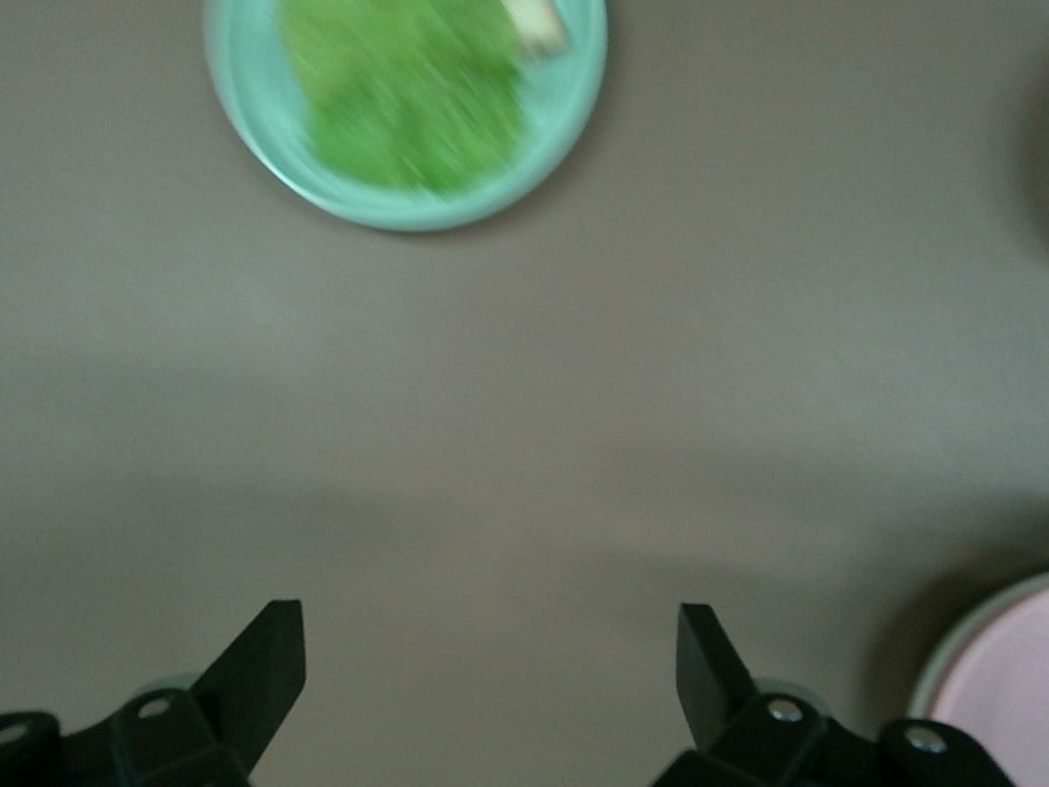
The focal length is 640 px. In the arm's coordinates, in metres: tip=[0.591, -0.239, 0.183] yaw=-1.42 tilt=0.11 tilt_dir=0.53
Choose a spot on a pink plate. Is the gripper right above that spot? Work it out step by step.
Pink plate: at (999, 699)
Going straight down, the gripper lands at: (524, 522)
Gap right in the picture ≈ 0.232 m
Gap up in the picture ≈ -0.087 m
Picture right, in the arm's axes = (cos(yaw), sin(yaw)) = (cos(-1.42), sin(-1.42)) = (0.150, -0.989)
Picture up, in the arm's axes = (-sin(yaw), cos(yaw)) = (0.989, 0.150)
Move = gap right · picture right + gap up · picture up = 0.232 · (0.150, -0.989) + (-0.087) · (0.989, 0.150) = (-0.051, -0.242) m
Target = tip + move = (0.591, -0.239) + (-0.051, -0.242) = (0.540, -0.481) m
Distance to move = √((-0.051)² + (-0.242)²) = 0.247 m
Lined up (within 0.02 m)? 0.247 ≥ 0.02, so no
